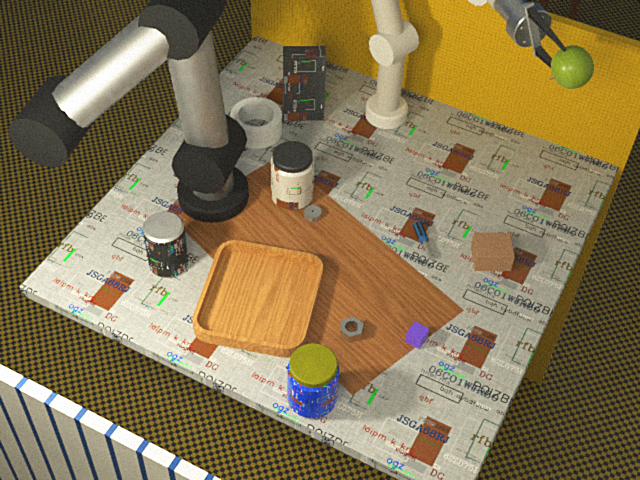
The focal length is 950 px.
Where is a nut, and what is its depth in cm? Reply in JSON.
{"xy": [351, 324], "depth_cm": 170.5}
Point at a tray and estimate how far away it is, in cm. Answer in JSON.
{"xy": [258, 298], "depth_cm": 174.5}
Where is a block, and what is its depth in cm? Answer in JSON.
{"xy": [417, 335], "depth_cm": 167.0}
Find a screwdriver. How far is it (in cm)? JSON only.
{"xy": [422, 237], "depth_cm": 183.2}
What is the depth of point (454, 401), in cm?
162.0
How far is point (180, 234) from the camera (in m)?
1.70
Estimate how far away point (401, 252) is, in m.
1.83
